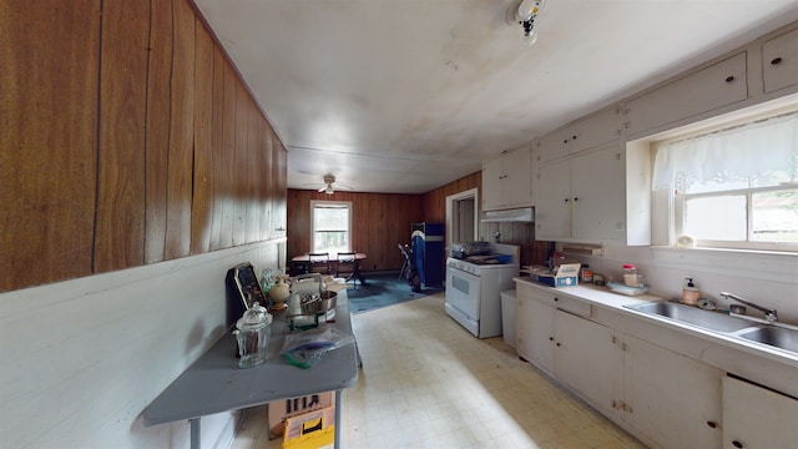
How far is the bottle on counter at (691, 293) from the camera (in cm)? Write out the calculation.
Edges: (691, 277), (691, 305)
Physical size ~ 19.8 cm
Size in pixels = 305 - 277 = 28 px
Focal length ~ 240 px
Distance = focal length * physical size / size in pixels = 240 * 19.8 / 28 = 169.7 cm
